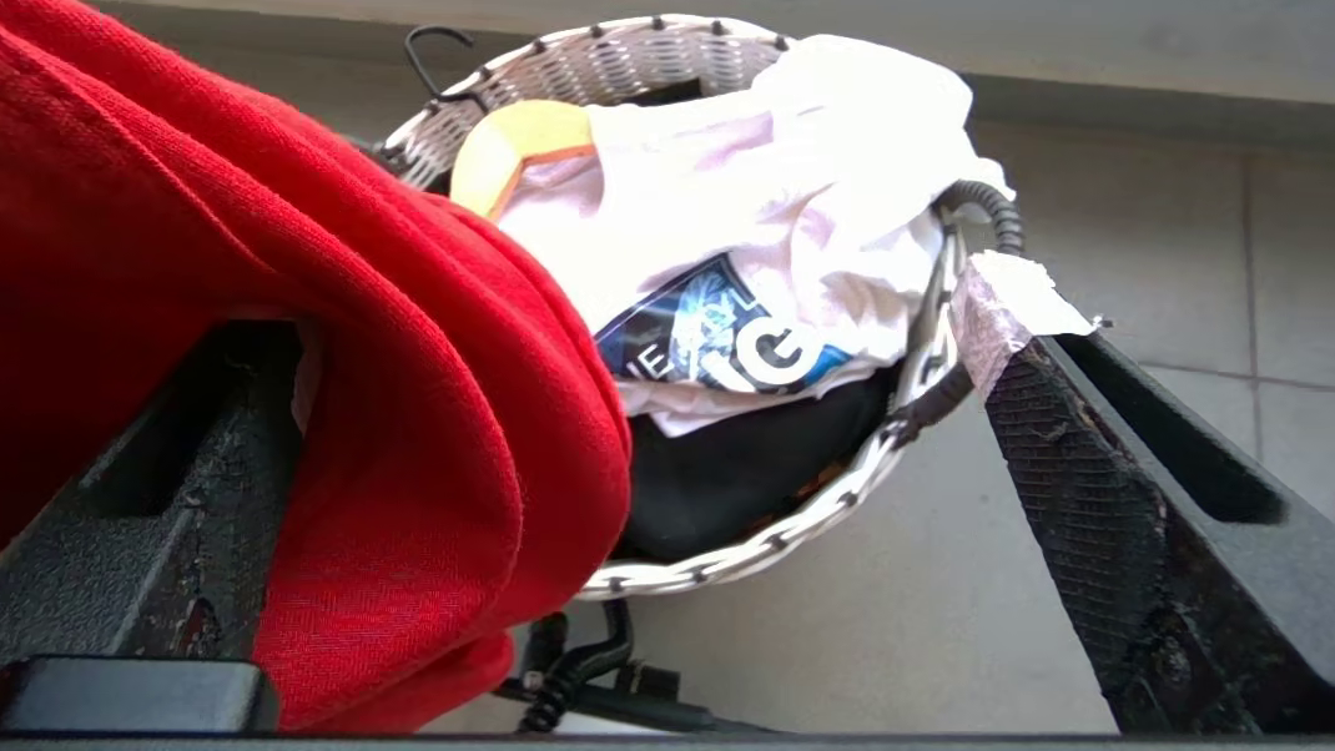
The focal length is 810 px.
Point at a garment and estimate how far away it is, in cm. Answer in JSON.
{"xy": [731, 241], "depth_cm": 46.3}
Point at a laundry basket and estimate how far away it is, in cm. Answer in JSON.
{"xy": [614, 60], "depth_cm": 54.7}
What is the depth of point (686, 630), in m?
0.729
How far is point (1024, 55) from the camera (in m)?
0.736
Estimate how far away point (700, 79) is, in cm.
55.8
